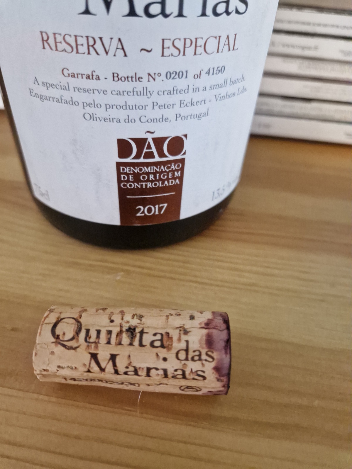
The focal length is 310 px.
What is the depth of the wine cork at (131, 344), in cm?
8.4
